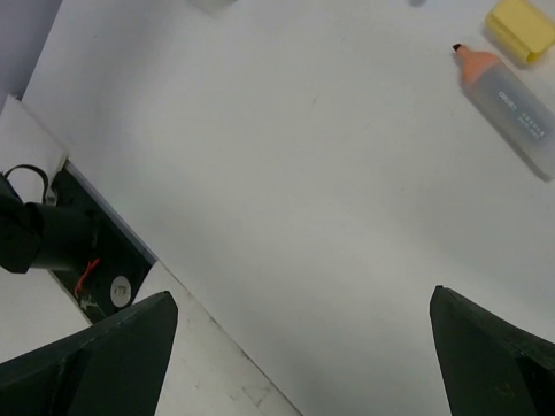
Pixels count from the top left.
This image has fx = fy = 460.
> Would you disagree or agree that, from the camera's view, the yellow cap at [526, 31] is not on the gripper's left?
Agree.
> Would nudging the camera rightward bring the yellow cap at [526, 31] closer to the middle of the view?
Yes.
